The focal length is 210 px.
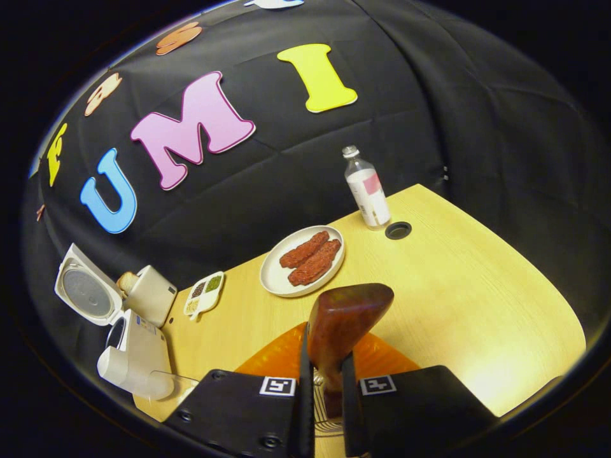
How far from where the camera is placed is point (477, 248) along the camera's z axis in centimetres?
23.0

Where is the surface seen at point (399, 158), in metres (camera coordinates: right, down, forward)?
(0.300, -0.263, 0.583)

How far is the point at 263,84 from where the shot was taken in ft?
1.428

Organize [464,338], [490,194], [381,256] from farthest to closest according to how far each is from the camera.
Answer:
1. [490,194]
2. [381,256]
3. [464,338]

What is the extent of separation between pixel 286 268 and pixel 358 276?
176mm

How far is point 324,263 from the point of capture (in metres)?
0.381

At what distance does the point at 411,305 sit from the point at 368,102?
24.04 inches

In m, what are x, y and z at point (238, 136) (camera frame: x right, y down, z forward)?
(-0.195, -0.295, 0.504)

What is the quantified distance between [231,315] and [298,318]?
18.0 cm

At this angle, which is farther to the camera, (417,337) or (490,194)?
(490,194)

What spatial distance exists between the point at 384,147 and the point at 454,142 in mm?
262

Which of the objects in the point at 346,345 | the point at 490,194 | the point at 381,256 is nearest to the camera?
the point at 346,345

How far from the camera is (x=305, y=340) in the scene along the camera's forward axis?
10.7 centimetres

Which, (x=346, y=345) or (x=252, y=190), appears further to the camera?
(x=252, y=190)

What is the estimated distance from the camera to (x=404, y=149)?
56.8 centimetres

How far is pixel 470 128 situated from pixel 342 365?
728 millimetres

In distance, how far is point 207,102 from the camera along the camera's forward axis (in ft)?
1.424

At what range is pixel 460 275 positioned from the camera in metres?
0.217

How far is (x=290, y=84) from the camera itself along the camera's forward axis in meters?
0.445

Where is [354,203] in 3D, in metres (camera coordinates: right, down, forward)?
(0.155, -0.094, 0.642)

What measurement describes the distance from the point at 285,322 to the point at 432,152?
73.5 cm

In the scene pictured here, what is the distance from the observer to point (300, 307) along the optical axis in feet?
1.093

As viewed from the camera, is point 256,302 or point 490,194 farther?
point 490,194
